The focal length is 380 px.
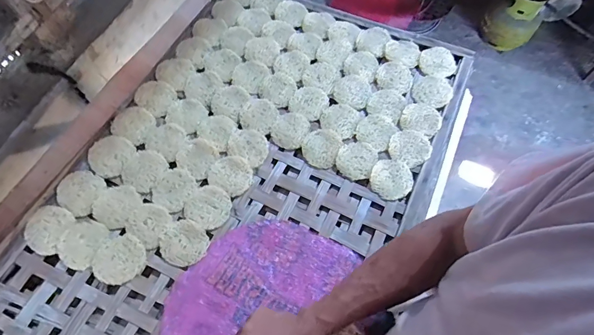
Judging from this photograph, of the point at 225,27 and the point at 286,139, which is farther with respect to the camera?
the point at 225,27

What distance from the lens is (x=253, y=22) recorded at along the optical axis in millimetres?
852

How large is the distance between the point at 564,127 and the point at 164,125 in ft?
5.003

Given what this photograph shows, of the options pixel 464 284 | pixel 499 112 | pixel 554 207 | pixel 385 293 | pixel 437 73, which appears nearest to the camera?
pixel 554 207

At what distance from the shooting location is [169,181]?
0.687m

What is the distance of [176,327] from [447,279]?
1.359 feet

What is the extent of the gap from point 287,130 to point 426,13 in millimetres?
1369

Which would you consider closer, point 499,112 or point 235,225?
point 235,225

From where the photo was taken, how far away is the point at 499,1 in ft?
5.359

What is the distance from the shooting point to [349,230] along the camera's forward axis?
665 mm

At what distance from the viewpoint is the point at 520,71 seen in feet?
5.324

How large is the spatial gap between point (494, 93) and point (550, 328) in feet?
5.187

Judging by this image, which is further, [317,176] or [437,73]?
[437,73]

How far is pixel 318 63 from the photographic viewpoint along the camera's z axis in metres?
0.799

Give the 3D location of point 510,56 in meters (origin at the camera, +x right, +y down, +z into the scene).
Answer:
(0.935, -0.484, 1.672)

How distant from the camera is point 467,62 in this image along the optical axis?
79.0cm

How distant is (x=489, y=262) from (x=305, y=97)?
0.530m

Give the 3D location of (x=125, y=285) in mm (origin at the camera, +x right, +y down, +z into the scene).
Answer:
(-276, 191, 614)

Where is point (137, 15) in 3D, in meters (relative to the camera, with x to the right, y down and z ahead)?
(-0.396, -0.378, 0.948)

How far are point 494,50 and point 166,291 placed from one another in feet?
5.522

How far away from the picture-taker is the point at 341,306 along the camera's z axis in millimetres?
474

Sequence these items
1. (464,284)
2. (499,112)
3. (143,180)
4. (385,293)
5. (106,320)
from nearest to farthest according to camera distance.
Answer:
1. (464,284)
2. (385,293)
3. (106,320)
4. (143,180)
5. (499,112)

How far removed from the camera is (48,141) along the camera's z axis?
814 mm
